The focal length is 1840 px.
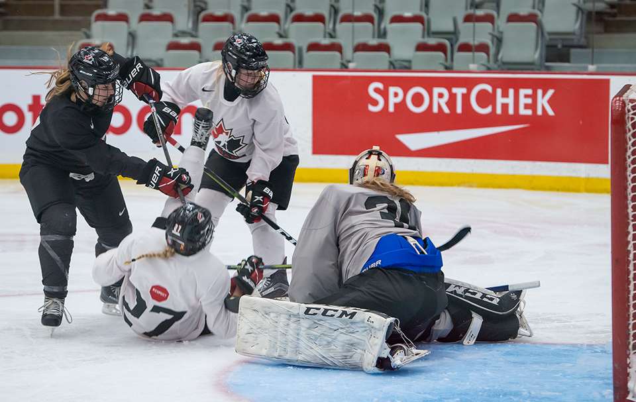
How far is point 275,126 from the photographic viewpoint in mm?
7859

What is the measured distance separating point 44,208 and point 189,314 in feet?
2.73

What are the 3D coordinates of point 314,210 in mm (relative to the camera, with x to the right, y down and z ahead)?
(-12, 34, 6301)

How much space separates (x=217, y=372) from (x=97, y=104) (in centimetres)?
132

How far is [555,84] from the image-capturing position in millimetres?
14672

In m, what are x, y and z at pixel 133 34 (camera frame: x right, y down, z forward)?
(-1.85, -1.66, 18.41)

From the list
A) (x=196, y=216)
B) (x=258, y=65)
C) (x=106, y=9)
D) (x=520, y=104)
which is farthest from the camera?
(x=106, y=9)

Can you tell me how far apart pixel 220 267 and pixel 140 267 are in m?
0.29

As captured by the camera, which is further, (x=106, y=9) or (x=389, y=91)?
(x=106, y=9)

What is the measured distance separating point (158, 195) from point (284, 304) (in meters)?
8.46

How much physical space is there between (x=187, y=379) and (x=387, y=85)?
9.71 metres

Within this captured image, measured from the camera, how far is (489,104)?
14914 millimetres

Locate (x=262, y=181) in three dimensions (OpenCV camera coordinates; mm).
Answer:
(-235, -82, 7816)

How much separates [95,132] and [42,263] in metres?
0.54

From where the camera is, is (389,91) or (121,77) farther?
(389,91)

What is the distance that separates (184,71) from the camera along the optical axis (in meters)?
8.22

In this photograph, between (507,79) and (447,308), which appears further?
(507,79)

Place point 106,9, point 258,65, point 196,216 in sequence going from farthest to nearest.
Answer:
point 106,9 → point 258,65 → point 196,216

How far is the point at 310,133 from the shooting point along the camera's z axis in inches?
619

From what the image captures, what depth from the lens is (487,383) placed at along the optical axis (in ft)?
18.8

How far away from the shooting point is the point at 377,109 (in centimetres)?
1540

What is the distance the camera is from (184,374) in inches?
233

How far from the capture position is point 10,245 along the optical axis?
34.7ft
